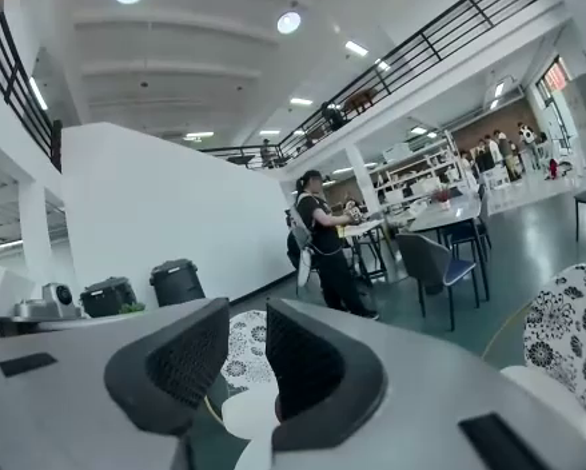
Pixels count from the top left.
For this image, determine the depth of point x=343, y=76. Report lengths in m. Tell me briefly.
Point x=343, y=76 sits about 5.4 meters away.
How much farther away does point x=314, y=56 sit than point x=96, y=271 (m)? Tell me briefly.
Point x=314, y=56 is farther by 2.3 meters.
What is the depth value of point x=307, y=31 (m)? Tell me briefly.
3.7 meters or so.
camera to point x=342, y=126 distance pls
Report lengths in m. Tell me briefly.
Around 4.7 meters.
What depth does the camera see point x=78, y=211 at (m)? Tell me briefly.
1.7 meters.
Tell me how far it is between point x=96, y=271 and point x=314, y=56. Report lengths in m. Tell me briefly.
~6.6 meters
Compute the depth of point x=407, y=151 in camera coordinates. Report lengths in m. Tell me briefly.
About 3.9 meters from the camera.
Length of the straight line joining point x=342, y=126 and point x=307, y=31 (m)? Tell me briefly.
Best guess: 2.7 meters.
